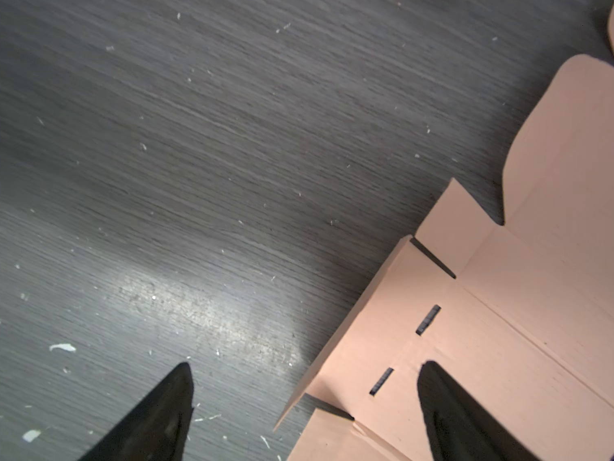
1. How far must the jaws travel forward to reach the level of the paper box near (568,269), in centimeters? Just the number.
6.7
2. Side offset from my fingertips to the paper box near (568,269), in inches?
6.1 right
